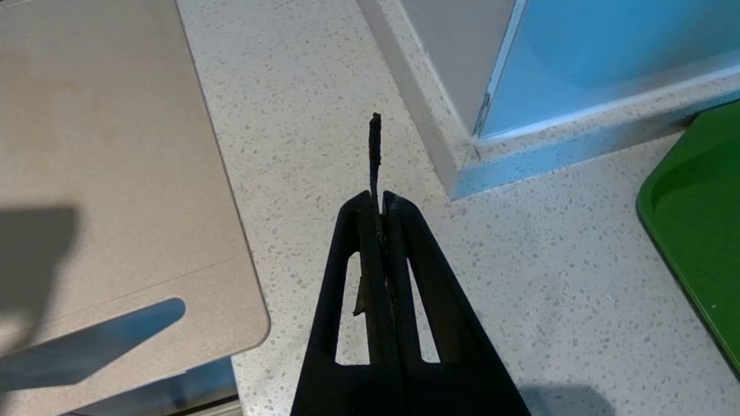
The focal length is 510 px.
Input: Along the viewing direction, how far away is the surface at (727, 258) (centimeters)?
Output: 35.3
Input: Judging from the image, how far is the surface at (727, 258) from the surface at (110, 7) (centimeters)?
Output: 53.5
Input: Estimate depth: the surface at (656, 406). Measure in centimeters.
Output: 31.2
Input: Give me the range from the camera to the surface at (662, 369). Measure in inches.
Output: 12.7
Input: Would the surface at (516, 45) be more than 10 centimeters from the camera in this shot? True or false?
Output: true
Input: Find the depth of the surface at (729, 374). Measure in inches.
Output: 12.6
